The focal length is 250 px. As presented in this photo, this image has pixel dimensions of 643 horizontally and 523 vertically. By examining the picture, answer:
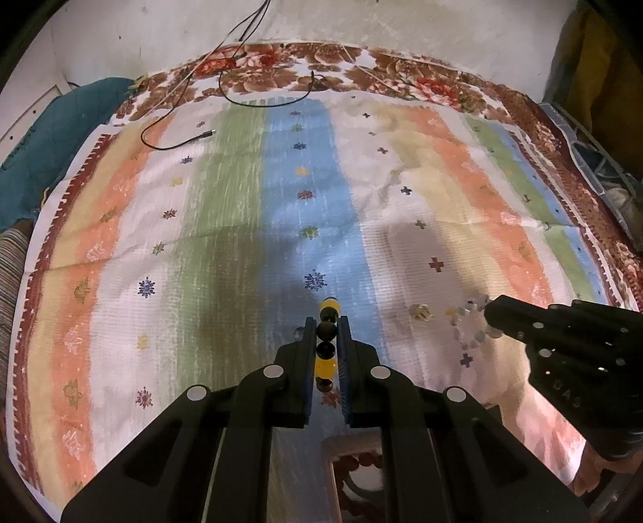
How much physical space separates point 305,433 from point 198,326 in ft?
0.448

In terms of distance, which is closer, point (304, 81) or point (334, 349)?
point (334, 349)

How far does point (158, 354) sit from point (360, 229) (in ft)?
0.836

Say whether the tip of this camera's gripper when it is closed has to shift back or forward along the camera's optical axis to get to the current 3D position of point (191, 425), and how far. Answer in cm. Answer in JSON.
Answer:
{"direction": "back", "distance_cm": 8.1}

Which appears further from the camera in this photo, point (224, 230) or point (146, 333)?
point (224, 230)

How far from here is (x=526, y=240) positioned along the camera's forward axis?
0.308 meters

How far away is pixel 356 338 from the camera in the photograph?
22.1 centimetres

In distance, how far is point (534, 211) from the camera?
358mm

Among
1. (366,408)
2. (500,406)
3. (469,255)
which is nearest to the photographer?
(366,408)

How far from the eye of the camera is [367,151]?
0.366 meters

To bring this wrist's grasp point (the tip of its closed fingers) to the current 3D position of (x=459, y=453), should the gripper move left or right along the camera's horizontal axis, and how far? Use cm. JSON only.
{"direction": "right", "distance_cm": 3.5}

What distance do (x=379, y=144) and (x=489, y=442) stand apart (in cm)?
42.6

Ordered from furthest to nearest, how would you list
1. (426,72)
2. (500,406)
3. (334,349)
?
(426,72), (500,406), (334,349)

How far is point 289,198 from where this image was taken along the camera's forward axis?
0.979ft

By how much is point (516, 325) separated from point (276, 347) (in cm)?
19.1

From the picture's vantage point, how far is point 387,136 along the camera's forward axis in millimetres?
396

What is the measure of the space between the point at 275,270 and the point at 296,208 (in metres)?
0.086

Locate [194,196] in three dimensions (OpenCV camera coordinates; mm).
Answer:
(-176, -92, 290)

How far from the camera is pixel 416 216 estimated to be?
297mm

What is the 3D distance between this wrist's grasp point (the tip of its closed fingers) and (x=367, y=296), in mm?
120

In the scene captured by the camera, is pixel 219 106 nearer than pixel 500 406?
No

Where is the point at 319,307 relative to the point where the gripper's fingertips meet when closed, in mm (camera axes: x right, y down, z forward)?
(-6, 6, 104)

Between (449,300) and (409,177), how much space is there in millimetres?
189

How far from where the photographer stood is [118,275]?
218 millimetres

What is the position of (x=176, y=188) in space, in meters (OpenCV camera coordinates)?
(-0.213, -0.111, 0.296)

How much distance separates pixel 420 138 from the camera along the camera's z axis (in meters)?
0.404

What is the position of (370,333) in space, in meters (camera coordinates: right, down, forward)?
(0.042, 0.064, 0.224)
